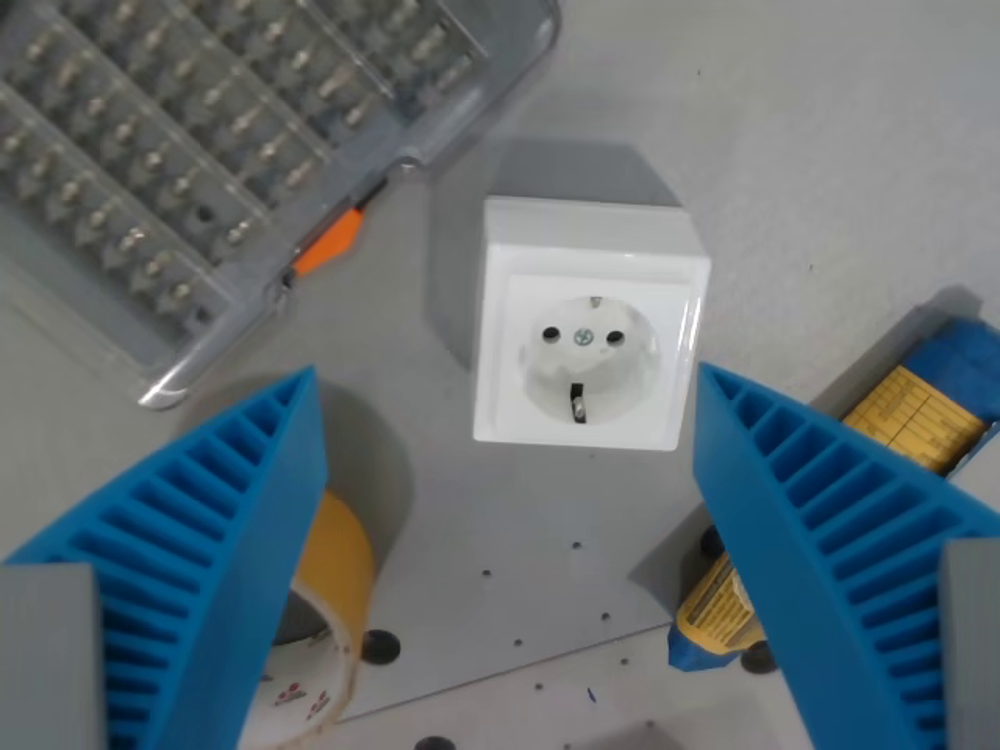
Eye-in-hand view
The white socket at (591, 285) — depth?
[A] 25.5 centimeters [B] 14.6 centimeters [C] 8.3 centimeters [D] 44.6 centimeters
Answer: A
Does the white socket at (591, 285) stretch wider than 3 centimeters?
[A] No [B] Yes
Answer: B
